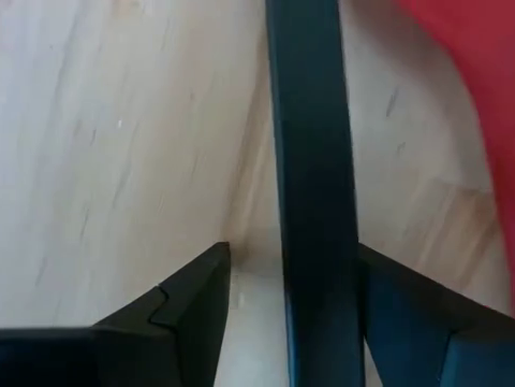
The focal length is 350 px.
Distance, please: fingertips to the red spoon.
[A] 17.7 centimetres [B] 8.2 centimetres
B
